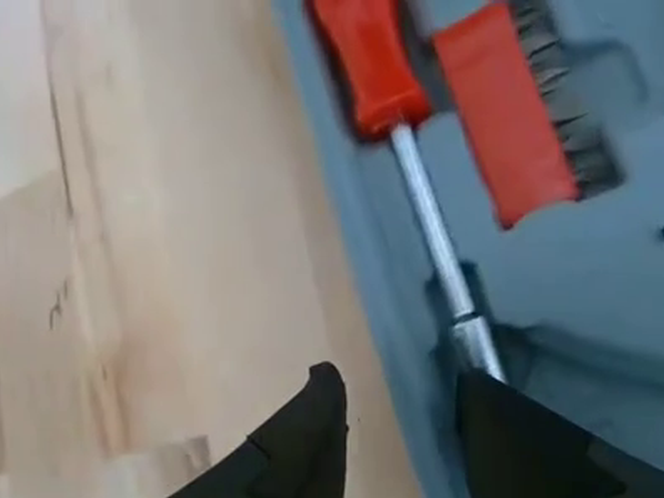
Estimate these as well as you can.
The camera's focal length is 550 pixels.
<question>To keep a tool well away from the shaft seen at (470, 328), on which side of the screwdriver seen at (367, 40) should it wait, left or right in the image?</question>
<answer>left</answer>
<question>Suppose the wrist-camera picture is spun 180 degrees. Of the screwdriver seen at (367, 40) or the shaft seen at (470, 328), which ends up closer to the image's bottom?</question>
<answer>the screwdriver</answer>
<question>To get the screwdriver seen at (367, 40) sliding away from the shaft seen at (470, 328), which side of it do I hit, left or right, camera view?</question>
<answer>right</answer>
